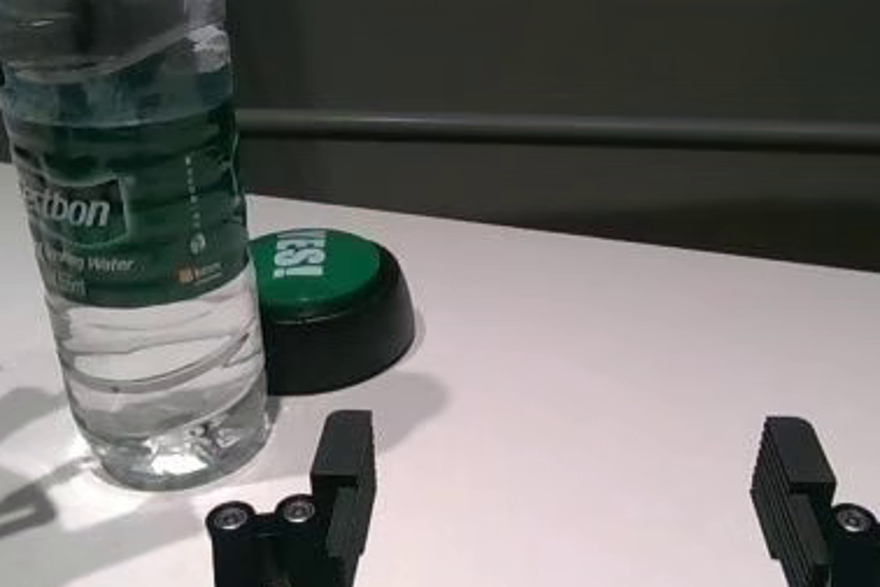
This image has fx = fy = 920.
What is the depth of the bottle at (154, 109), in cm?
24.4
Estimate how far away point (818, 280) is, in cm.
42.9
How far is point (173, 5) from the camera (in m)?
0.23
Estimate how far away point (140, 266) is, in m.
0.26
